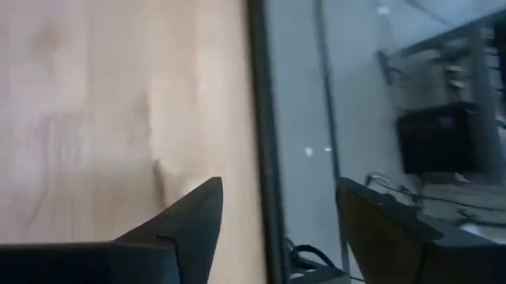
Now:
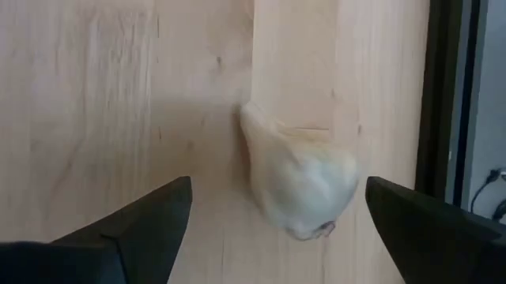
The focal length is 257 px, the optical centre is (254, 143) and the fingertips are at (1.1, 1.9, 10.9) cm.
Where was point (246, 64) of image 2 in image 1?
[146, 136]
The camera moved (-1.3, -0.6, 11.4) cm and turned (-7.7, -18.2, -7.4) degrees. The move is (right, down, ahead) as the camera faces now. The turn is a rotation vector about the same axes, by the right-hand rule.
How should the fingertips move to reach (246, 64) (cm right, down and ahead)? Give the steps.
Same point in image 1: (146, 136)
Lens distortion: small
With the camera's turn undone = (146, 136) rotated by (7.7, 18.2, 7.4) degrees = (236, 95)
Parallax in y = 95 - 64 = 31 px
Pixels from centre = 95 - 143 = -48 px
Depth = (focal length * move down - pixels from centre * move ahead) / parallax = (257 * (-0.6) - (-48) * 11.4) / 31 = (-154.2 - (-547.2)) / 31 = 393 / 31 = 12.7 cm
Right of the camera = (x - centre x) * depth / focal length = (246 - 254) * 12.7 / 257 = -0.4 cm
Down from the camera = (y - centre y) * depth / focal length = (64 - 143) * 12.7 / 257 = -3.9 cm
Offset = (right, down, depth) - fingertips = (-0.4, -3.9, 12.7) - (1.1, 1.9, 10.9) = (-1.5, -5.8, 1.8) cm
Is that point where the fingertips would close? no
